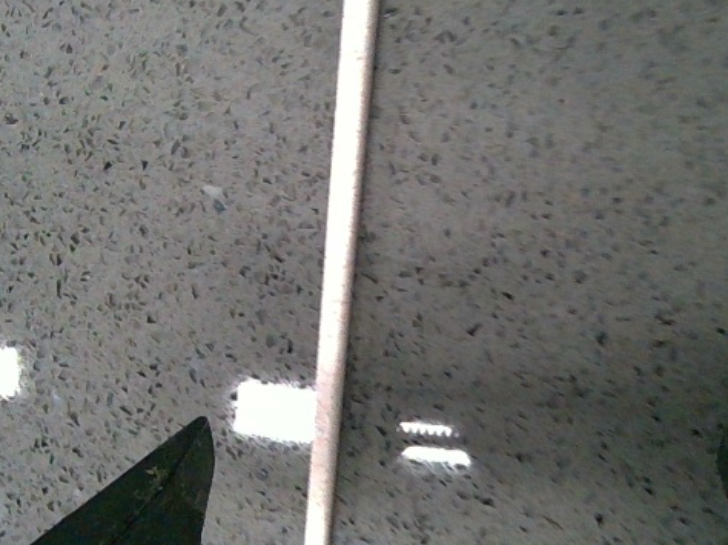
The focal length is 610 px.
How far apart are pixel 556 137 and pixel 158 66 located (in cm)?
10.0

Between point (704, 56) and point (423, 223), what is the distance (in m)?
0.071

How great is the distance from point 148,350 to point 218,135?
2.29 inches

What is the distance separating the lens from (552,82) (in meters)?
0.136

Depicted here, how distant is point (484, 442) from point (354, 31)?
0.101 m

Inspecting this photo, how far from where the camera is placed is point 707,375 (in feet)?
0.425

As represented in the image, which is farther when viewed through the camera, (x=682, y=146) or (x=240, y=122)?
(x=240, y=122)

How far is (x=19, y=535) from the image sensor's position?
173mm

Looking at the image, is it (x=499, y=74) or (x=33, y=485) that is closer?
(x=499, y=74)

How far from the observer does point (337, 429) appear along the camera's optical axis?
0.485 feet

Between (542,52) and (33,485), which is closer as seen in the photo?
(542,52)

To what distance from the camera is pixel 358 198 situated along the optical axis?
14.6 cm

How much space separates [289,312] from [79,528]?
83 mm

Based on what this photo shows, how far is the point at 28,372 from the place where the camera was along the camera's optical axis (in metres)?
0.171

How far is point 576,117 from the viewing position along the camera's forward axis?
13.5 centimetres

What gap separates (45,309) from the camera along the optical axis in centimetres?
16.9

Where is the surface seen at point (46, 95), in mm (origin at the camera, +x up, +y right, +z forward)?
(46, -83, 167)

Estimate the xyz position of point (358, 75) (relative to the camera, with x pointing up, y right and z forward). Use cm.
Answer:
(4.5, -0.1, 14.3)

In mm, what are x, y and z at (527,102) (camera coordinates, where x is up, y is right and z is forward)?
(39, 37, 138)

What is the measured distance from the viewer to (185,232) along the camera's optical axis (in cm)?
15.8
